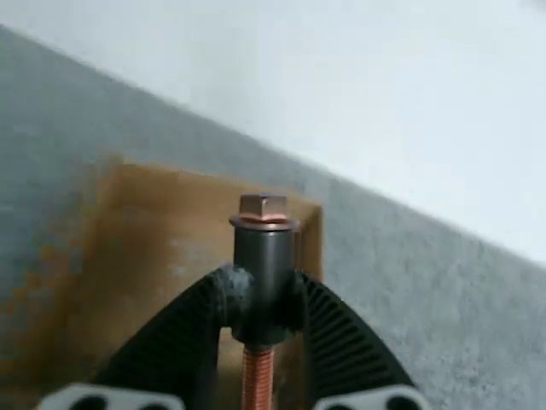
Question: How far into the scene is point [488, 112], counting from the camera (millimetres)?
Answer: 296

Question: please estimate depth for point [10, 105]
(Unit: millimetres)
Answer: 350

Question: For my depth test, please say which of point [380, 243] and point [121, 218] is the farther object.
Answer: point [380, 243]

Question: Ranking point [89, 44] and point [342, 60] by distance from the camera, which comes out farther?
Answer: point [89, 44]

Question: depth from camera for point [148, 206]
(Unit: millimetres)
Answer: 306

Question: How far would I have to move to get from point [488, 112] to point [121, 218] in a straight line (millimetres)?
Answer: 294

